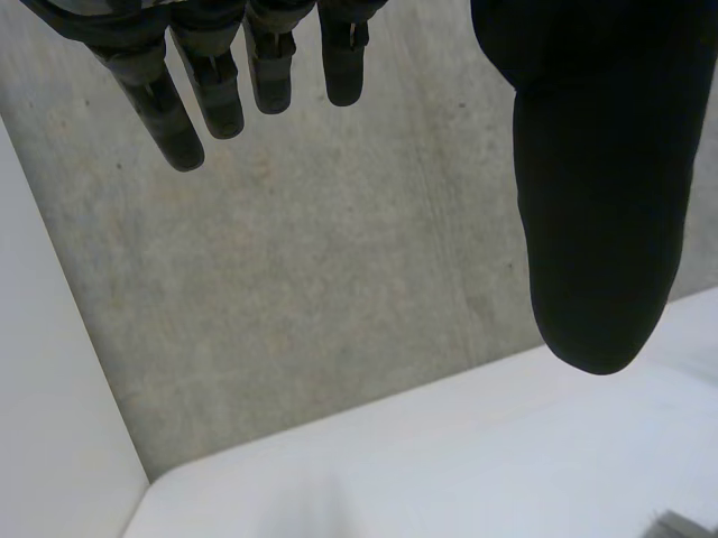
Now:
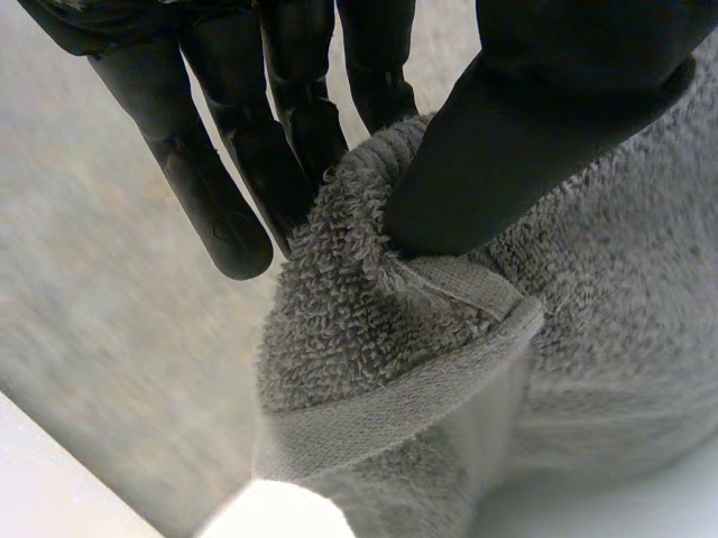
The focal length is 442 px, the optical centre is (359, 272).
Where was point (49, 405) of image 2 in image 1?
[98, 310]
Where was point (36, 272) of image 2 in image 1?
[134, 197]
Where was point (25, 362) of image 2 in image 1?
[94, 267]
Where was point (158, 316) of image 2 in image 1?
[214, 275]
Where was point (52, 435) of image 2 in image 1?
[89, 335]
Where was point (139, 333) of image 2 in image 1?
[193, 282]
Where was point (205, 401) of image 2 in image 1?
[221, 363]
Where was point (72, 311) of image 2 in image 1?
[148, 240]
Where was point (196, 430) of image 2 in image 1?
[203, 384]
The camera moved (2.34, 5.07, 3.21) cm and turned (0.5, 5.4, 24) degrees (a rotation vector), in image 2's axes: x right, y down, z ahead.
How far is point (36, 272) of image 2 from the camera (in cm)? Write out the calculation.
Same point in image 1: (134, 197)
Lens distortion: small
Without the rotation = (134, 197) rotated by (-0.5, -5.4, -24) degrees = (69, 309)
Parallax in y = 309 - 272 = 37 px
Pixels from centre = 309 - 272 = 37 px
Depth = (focal length × move down - pixels from centre × move ahead) / parallax = (442 × 5.07 - 37 × 3.21) / 37 = (2240.94 - 118.77) / 37 = 2122.17 / 37 = 57.4 cm
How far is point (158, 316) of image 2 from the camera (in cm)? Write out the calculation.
Same point in image 1: (214, 275)
Lens distortion: small
Without the rotation = (214, 275) rotated by (-0.5, -5.4, -24) degrees = (183, 349)
Parallax in y = 349 - 316 = 33 px
Pixels from centre = 349 - 272 = 77 px
Depth = (focal length × move down - pixels from centre × move ahead) / parallax = (442 × 5.07 - 77 × 3.21) / 33 = (2240.94 - 247.17) / 33 = 1993.77 / 33 = 60.4 cm
